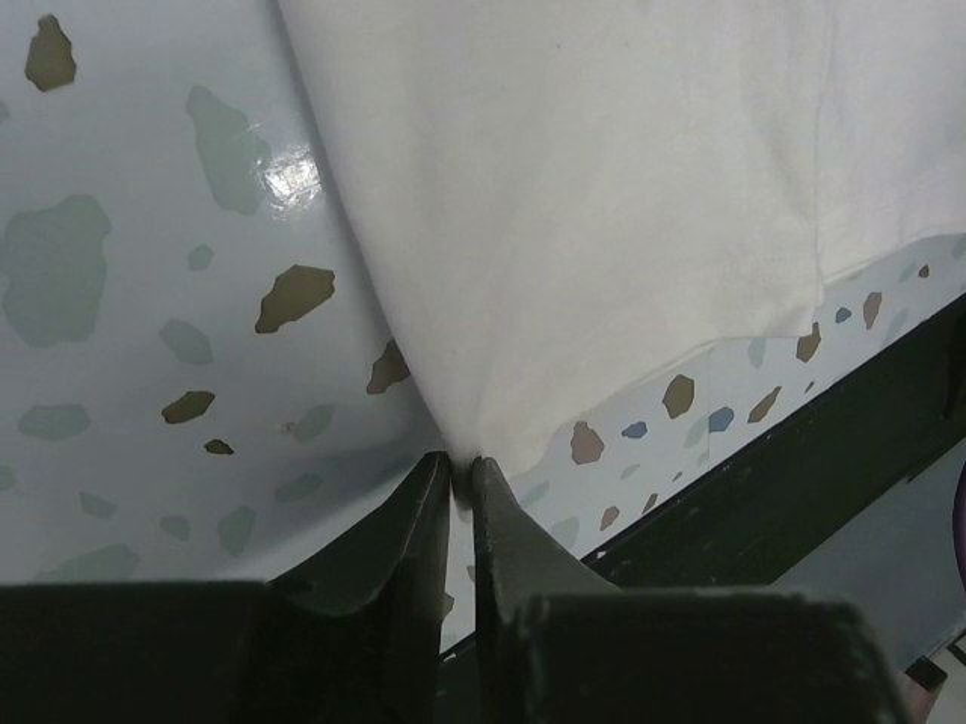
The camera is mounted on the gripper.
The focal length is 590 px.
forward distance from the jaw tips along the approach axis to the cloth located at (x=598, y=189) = 1.9 inches
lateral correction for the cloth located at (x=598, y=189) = right
